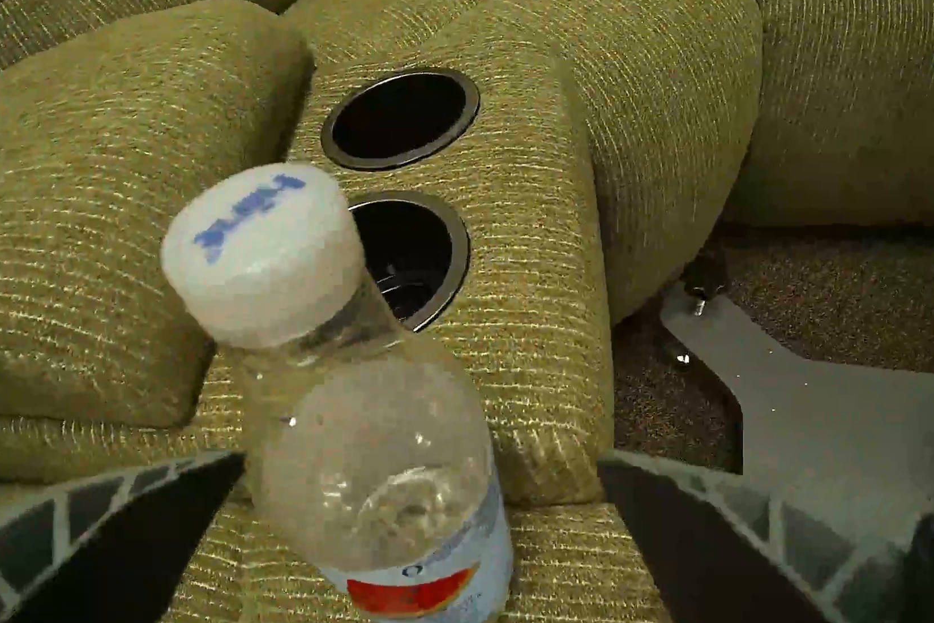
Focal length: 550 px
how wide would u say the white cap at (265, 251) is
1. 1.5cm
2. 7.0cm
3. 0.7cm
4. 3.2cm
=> 4
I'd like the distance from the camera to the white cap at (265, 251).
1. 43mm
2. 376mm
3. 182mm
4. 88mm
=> 4
